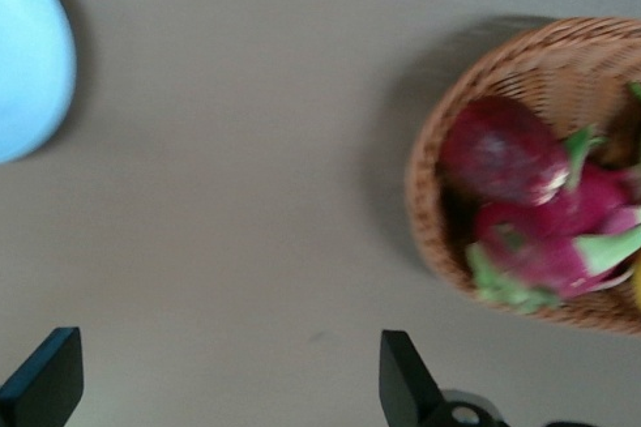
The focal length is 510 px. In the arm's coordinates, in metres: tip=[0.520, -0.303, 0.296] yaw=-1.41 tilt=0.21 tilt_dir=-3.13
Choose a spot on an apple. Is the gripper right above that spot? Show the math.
Apple: pixel (504, 150)
Where the gripper would land: (261, 140)
Gap right in the picture: about 0.165 m
Gap up in the picture: about 0.019 m
Picture right, in the arm's axes = (cos(yaw), sin(yaw)) = (cos(-1.41), sin(-1.41)) = (0.160, -0.987)
Picture up, in the arm's axes = (-sin(yaw), cos(yaw)) = (0.987, 0.160)
Move = gap right * picture right + gap up * picture up = 0.165 * (0.160, -0.987) + 0.019 * (0.987, 0.160) = (0.045, -0.160) m
Target = tip + move = (0.520, -0.303) + (0.045, -0.160) = (0.565, -0.463) m
Length of the move = sqrt(0.045^2 + (-0.160)^2) = 0.166 m
Lined up (within 0.02 m)? 0.166 >= 0.02, so no
